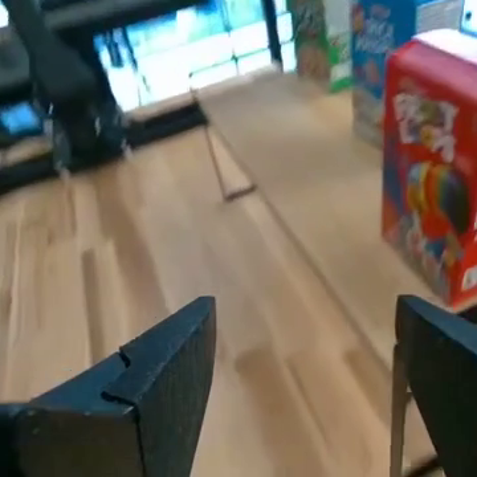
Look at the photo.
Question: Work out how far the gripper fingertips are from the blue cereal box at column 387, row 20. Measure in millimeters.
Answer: 259 millimeters in a straight line.

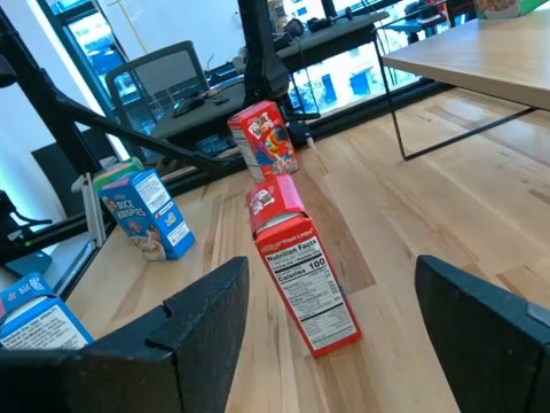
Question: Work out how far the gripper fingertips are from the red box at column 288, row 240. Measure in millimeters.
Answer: 128 millimeters in a straight line.

